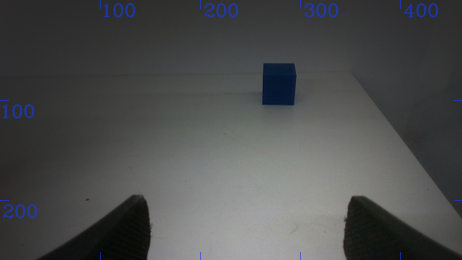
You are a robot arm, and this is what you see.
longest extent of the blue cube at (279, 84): 6.9 cm
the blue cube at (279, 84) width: 4.9 cm
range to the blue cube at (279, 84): 49.6 cm
